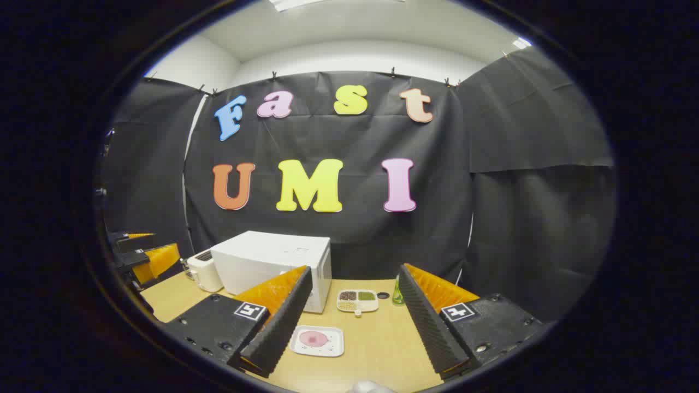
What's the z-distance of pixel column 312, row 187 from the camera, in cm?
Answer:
89.1 cm.
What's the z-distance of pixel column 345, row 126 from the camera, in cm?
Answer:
86.7 cm.
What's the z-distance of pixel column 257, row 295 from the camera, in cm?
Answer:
8.6 cm.
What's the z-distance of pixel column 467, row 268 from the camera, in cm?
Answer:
80.3 cm.
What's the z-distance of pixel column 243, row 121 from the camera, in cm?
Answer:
77.7 cm.
